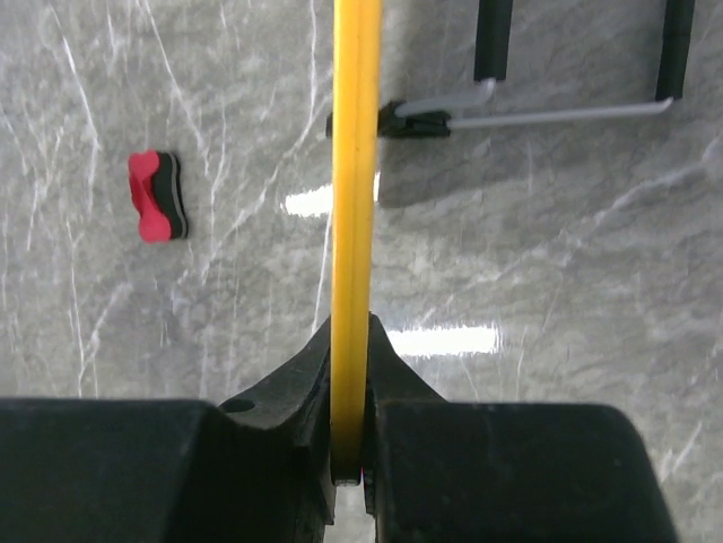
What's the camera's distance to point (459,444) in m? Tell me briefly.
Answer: The estimated depth of point (459,444) from the camera is 0.032 m.
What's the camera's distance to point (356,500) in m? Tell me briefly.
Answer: The estimated depth of point (356,500) from the camera is 0.062 m.
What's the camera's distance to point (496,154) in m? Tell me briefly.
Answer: The estimated depth of point (496,154) from the camera is 0.247 m.
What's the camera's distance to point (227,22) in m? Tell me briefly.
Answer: The estimated depth of point (227,22) from the camera is 0.309 m.
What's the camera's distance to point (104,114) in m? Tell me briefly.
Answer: The estimated depth of point (104,114) from the camera is 0.384 m.
